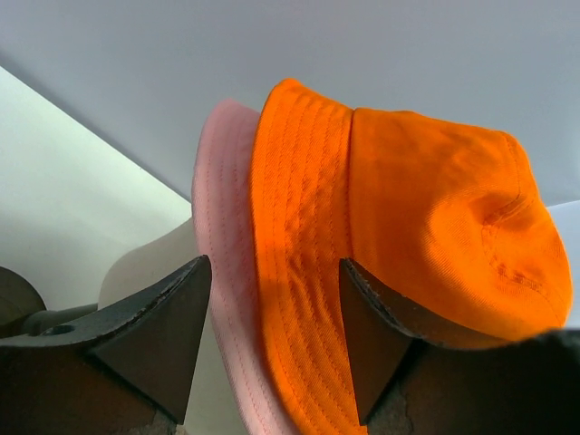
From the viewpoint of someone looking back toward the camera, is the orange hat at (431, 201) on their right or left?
Left.
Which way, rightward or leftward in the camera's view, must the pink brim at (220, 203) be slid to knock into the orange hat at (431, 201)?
Rightward.
